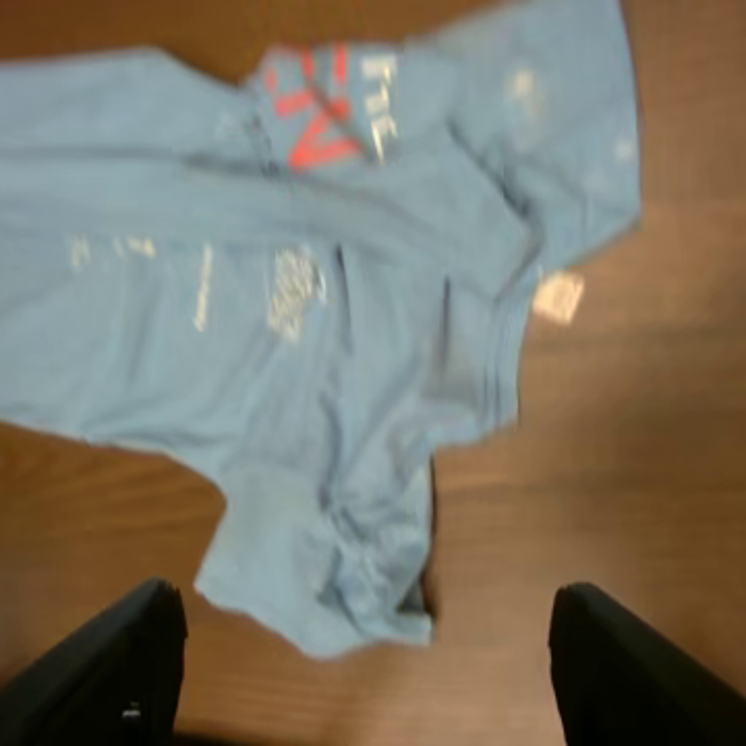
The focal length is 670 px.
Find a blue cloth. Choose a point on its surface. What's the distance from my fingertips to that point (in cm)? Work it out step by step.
Where the fingertips would meet: pixel (363, 617), depth ≈ 9.5 cm
Blue cloth: pixel (197, 270), depth ≈ 48.7 cm
Forward = object depth - fingertip depth = 48.7 - 9.5 = 39.2 cm
Right of the fingertips ≈ -12.1 cm
Down from the fingertips ≈ -10.7 cm
Total distance = sqrt(forward^2 + right^2 + down^2) = sqrt(39.2^2 + (-12.1)^2 + (-10.7)^2) = 42.4 cm
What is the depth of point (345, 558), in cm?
45.5
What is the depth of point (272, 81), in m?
0.46
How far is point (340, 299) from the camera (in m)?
0.45
